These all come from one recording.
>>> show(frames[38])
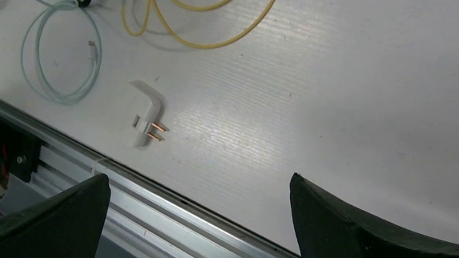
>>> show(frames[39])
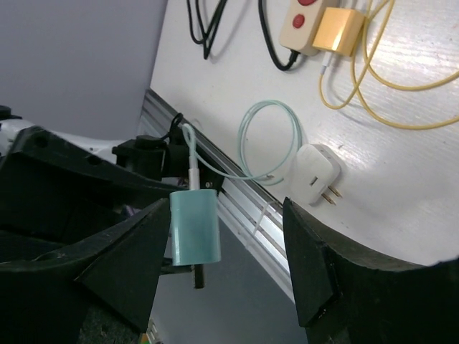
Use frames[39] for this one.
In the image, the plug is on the right.
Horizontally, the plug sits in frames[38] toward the left.
